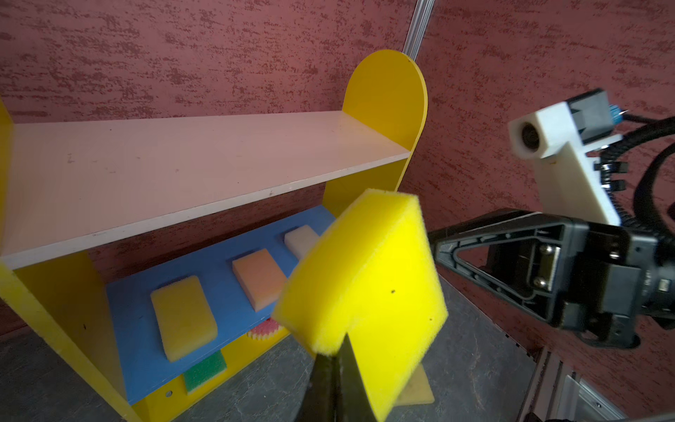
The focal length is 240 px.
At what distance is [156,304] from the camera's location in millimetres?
379

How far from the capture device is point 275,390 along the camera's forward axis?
47.1 cm

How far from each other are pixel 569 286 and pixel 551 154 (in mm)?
84

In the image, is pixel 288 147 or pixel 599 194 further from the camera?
pixel 288 147

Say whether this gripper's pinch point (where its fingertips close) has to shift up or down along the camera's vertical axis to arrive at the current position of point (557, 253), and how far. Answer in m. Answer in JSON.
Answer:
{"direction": "up", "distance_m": 0.025}

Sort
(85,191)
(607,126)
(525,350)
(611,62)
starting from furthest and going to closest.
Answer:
(525,350), (611,62), (85,191), (607,126)

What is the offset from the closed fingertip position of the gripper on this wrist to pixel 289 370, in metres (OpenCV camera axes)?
(-0.094, 0.267, 0.408)

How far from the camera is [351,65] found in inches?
25.00

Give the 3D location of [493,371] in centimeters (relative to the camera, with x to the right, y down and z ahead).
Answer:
(39.7, 37.9, 59.4)

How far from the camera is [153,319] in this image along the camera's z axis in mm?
386

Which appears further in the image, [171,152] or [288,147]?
[288,147]

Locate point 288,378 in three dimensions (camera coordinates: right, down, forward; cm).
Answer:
(-9.6, 32.6, 49.0)

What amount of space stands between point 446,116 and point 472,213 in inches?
11.28

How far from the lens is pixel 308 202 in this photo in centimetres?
83.1

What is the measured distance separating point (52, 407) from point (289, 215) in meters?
0.594

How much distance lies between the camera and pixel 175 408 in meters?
0.412

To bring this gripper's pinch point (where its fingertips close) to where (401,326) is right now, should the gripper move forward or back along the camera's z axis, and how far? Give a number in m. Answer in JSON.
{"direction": "forward", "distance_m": 0.019}

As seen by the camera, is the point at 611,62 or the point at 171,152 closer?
the point at 171,152

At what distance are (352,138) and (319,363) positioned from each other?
400 millimetres

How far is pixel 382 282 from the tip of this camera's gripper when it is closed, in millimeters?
31

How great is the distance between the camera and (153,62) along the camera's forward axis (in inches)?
14.84

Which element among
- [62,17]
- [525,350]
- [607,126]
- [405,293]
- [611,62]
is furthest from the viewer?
[525,350]

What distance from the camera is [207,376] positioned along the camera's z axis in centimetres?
43.9

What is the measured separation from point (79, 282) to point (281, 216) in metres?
0.515

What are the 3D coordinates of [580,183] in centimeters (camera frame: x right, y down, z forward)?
(16.8, -1.7, 16.2)

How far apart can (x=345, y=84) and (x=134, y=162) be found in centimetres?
54.7

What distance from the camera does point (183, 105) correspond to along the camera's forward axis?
0.436 m
